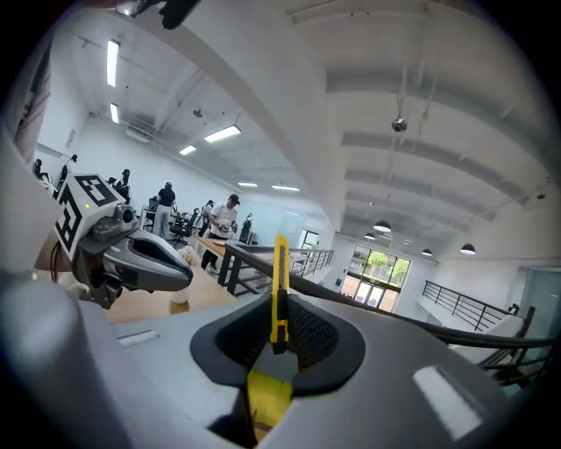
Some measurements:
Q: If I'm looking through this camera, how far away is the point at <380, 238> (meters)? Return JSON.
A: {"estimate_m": 5.73}
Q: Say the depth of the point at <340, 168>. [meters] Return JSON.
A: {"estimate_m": 3.60}
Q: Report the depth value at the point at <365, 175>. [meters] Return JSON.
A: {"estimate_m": 3.71}
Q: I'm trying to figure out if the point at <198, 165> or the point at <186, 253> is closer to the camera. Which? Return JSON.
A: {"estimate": "point at <186, 253>"}
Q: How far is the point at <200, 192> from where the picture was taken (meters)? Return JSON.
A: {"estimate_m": 5.46}
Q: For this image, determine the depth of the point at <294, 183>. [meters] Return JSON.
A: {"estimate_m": 5.89}
